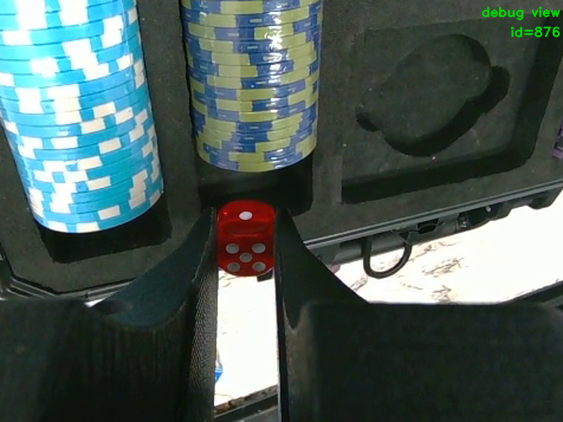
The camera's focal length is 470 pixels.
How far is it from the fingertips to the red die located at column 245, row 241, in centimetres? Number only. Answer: 1.4
